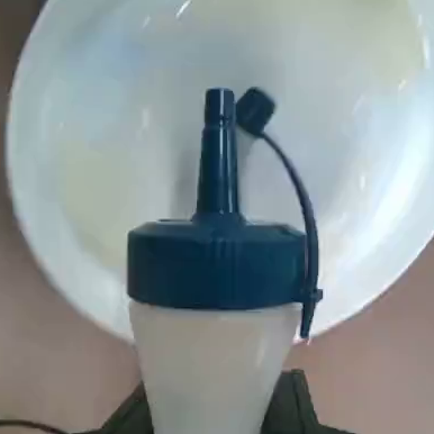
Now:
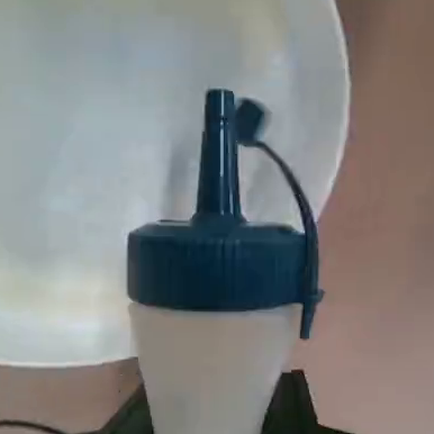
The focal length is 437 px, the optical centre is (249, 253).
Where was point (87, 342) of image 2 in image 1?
hidden
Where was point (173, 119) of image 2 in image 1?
[319, 140]
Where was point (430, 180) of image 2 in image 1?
out of view
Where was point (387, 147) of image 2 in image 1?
out of view
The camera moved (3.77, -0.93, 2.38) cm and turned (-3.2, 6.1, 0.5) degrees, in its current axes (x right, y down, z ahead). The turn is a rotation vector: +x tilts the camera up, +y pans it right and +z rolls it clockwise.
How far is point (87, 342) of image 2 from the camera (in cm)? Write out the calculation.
Same point in image 1: hidden, so can't triangulate
Estimated depth ~ 18.7 cm
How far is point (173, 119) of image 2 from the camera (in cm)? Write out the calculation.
Same point in image 1: (319, 140)
Lens distortion: small
Corrected for the turn = (319, 140) rotated by (3.2, -6.1, -0.5) degrees = (272, 115)
Parallax in x = 272 - 173 = 99 px
Pixels from centre = 272 - 249 = 23 px
Depth = (focal length * move right - pixels from centre * move ahead) / parallax = (437 * 3.77 - 23 * 2.38) / 99 = (1647.49 - 54.74) / 99 = 1592.75 / 99 = 16.1 cm
